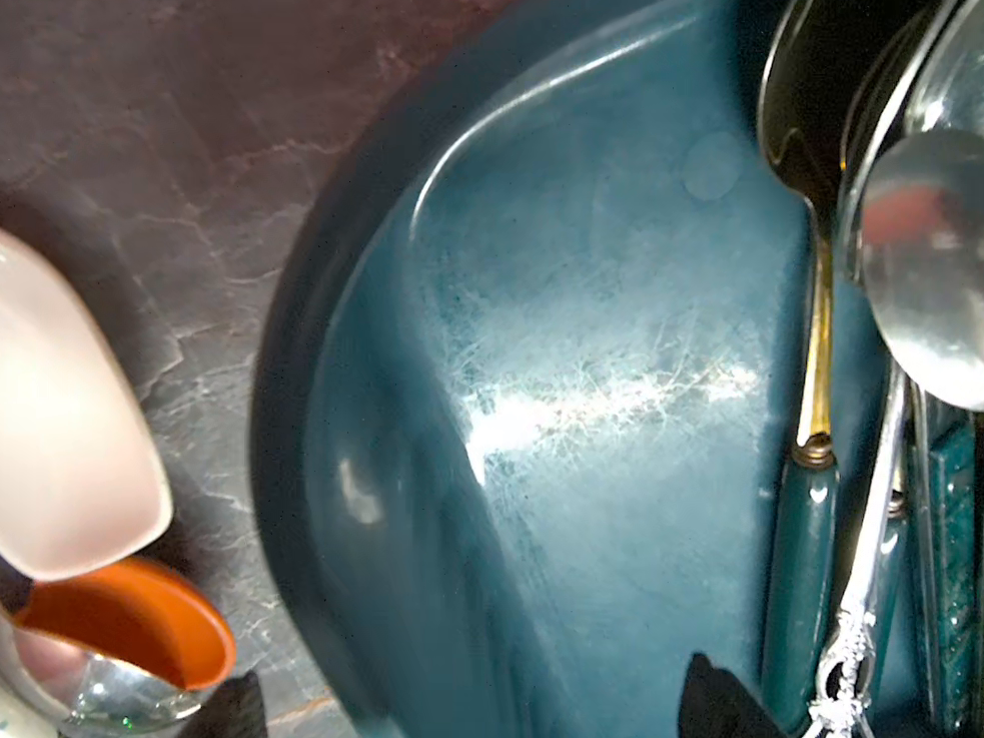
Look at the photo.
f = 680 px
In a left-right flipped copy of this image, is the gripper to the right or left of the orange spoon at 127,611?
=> left
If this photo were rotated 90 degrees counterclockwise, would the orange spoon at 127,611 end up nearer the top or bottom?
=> bottom
